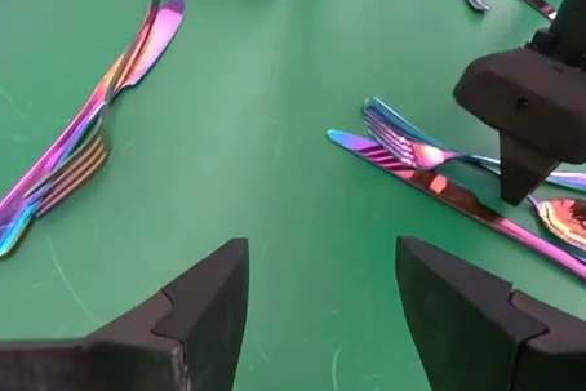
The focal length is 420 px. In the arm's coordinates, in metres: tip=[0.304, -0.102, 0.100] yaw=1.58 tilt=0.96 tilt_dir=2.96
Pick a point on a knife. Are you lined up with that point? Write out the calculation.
Knife: pixel (474, 209)
Where the gripper would land if lowered straight down: (246, 348)
Error right in the image ≈ 0.141 m
Error up in the image ≈ 0.091 m
Image right, in the arm's axes = (cos(yaw), sin(yaw)) = (cos(1.58), sin(1.58)) = (-0.009, 1.000)
Image up, in the arm's axes = (-sin(yaw), cos(yaw)) = (-1.000, -0.009)
Move = error right * image right + error up * image up = 0.141 * (-0.009, 1.000) + 0.091 * (-1.000, -0.009) = (-0.092, 0.140) m
New position = tip + move = (0.304, -0.102) + (-0.092, 0.140) = (0.212, 0.038) m
Distance to move = sqrt((-0.092)^2 + 0.140^2) = 0.168 m
Lined up (within 0.02 m)? 0.168 >= 0.02, so no
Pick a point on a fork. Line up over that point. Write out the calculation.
Fork: pixel (409, 149)
Where the gripper would land if lowered straight down: (246, 348)
Error right in the image ≈ 0.102 m
Error up in the image ≈ 0.132 m
Image right, in the arm's axes = (cos(yaw), sin(yaw)) = (cos(1.58), sin(1.58)) = (-0.009, 1.000)
Image up, in the arm's axes = (-sin(yaw), cos(yaw)) = (-1.000, -0.009)
Move = error right * image right + error up * image up = 0.102 * (-0.009, 1.000) + 0.132 * (-1.000, -0.009) = (-0.133, 0.101) m
New position = tip + move = (0.304, -0.102) + (-0.133, 0.101) = (0.171, -0.001) m
Distance to move = sqrt((-0.133)^2 + 0.101^2) = 0.167 m
Lined up already (within 0.02 m)? 0.167 >= 0.02, so no
